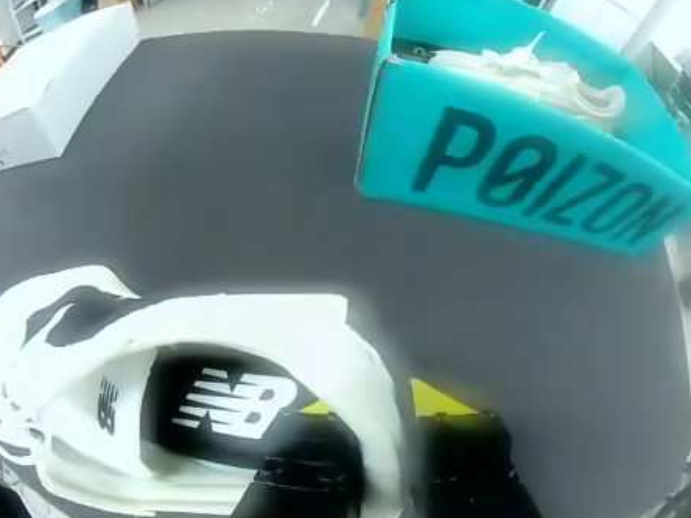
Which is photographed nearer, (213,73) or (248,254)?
(248,254)

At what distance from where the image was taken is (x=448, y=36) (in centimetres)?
38.2

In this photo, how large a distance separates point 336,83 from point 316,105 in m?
0.054

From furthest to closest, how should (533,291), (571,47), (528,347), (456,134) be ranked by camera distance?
(571,47)
(533,291)
(528,347)
(456,134)

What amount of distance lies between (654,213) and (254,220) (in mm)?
427

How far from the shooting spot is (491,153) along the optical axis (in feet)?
0.777

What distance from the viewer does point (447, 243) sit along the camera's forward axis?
308 millimetres

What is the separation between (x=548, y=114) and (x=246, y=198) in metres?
0.275

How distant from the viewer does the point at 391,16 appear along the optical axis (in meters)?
0.209

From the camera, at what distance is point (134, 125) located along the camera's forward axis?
346 millimetres

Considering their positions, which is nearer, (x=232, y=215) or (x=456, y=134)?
(x=456, y=134)

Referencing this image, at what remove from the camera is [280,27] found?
176.0 centimetres

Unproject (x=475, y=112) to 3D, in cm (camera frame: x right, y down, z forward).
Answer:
(9.0, -10.6, 20.5)

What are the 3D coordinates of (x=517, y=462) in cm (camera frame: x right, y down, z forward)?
(14.8, 18.7, 22.6)

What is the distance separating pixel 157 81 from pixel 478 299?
1.707 feet

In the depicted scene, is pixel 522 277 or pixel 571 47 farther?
pixel 571 47

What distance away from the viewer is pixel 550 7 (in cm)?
162.6

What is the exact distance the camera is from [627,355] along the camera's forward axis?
0.270 metres

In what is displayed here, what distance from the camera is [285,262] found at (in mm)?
288

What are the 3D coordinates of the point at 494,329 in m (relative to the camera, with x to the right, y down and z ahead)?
(0.136, 0.066, 0.277)

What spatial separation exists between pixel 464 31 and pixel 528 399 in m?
0.476

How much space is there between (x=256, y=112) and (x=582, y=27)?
2.969 metres

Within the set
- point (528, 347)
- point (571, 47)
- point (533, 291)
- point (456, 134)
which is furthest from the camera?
point (571, 47)
